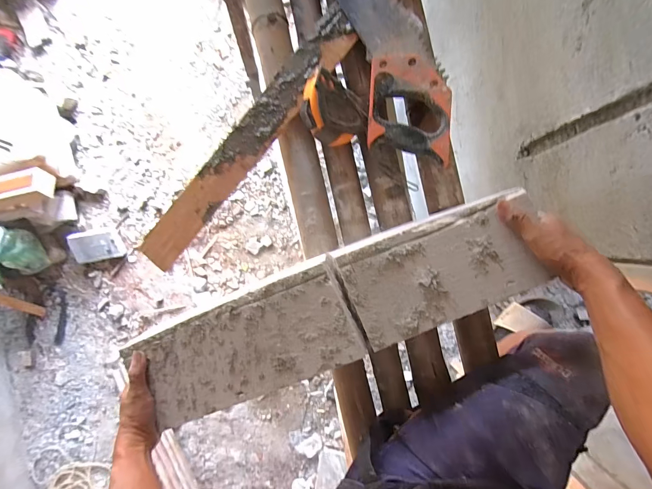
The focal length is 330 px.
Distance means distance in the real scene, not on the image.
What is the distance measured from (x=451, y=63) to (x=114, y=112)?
223.2 centimetres

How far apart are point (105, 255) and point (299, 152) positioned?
7.590 feet

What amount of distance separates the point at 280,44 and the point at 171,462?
2.540 meters

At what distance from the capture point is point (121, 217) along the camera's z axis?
2.315m

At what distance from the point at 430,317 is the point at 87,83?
2.818m

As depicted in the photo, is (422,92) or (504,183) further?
(504,183)

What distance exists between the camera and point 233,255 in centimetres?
230.1

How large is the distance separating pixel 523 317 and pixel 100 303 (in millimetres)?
2605

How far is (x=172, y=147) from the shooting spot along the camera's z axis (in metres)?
2.312

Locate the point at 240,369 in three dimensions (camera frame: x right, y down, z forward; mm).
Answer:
(-116, 170, 449)

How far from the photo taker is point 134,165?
7.550ft

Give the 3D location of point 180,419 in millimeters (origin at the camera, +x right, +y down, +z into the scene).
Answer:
(-207, 248, 469)

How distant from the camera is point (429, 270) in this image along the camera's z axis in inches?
16.30

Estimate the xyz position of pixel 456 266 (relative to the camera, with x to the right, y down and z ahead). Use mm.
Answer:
(164, 27, 413)

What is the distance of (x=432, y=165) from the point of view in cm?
48.5

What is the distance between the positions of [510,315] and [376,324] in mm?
599

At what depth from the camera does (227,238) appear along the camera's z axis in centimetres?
229.7

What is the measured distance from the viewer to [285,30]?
0.501 m

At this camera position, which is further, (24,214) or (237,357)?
(24,214)

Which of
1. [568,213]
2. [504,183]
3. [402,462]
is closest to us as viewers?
[402,462]

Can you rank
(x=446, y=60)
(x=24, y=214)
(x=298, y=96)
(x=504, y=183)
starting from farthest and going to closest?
(x=24, y=214), (x=446, y=60), (x=504, y=183), (x=298, y=96)

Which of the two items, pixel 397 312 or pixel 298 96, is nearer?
pixel 397 312

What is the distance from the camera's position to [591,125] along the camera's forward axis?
61.0cm
